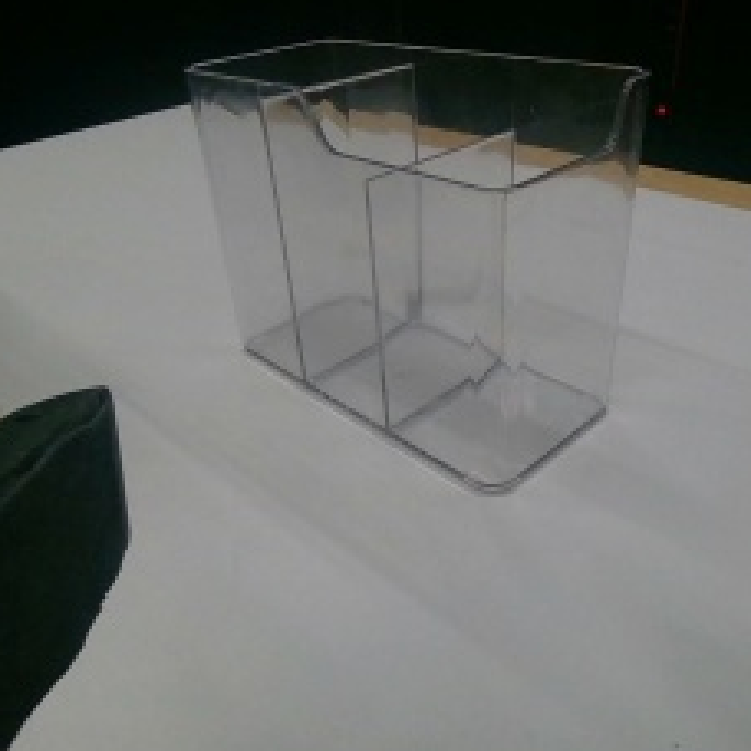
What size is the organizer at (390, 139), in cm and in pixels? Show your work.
Real size: about 12.2 cm
Edges: (384, 433), (421, 46)
Size in the image = sqrt((421 - 384)^2 + (433 - 46)^2) = 389 px
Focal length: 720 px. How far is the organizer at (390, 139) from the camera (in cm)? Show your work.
Distance from the camera = focal length * real size / size in the image = 720 * 12.2 / 389 = 22.6 cm
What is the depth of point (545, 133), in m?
0.20
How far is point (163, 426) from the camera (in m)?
0.23
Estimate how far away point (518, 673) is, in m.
0.15
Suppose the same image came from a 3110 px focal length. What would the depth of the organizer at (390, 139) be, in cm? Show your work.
Distance from the camera = focal length * real size / size in the image = 3110 * 12.2 / 389 = 97.5 cm
